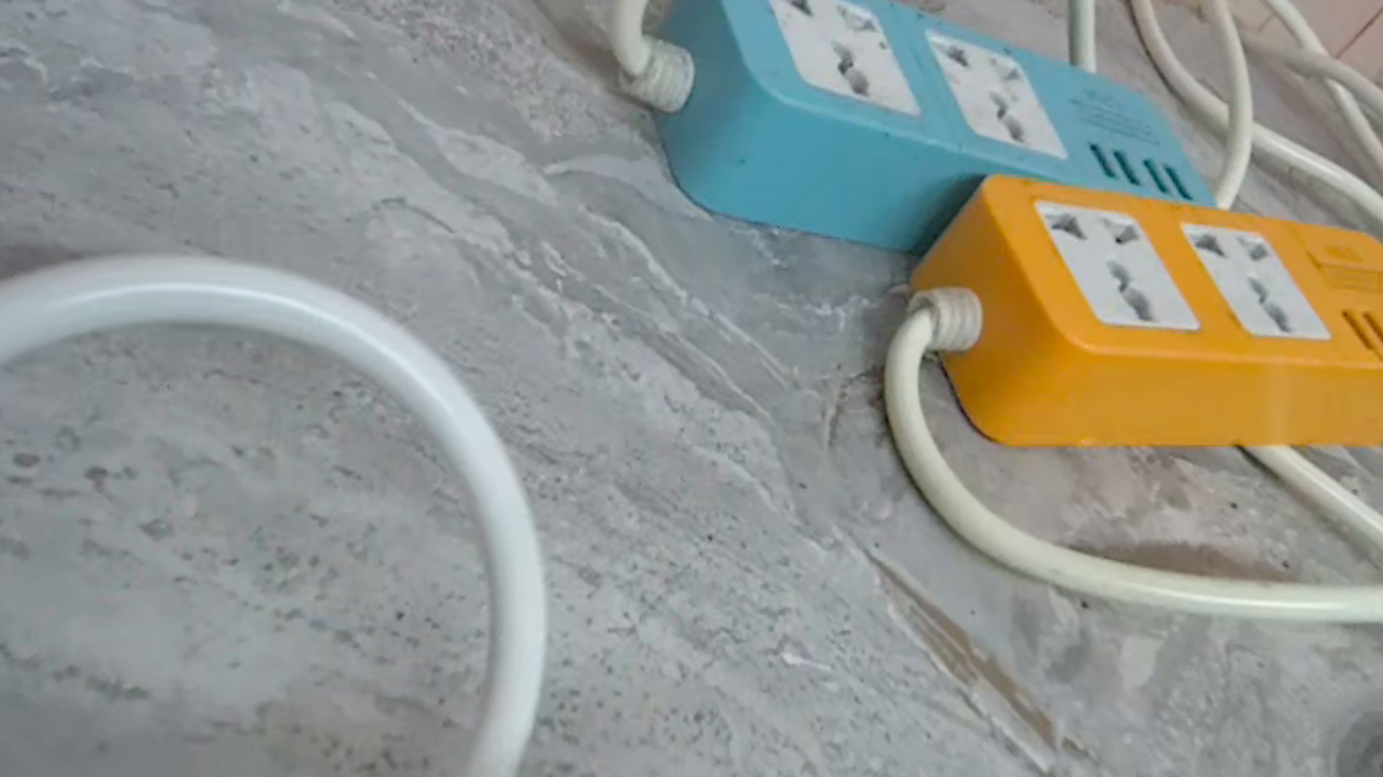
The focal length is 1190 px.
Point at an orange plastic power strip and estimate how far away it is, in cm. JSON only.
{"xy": [1171, 327], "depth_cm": 26.1}
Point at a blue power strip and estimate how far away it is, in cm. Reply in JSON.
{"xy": [853, 115], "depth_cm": 24.9}
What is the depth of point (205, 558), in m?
0.158
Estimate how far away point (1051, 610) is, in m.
0.243
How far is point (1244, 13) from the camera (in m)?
0.577
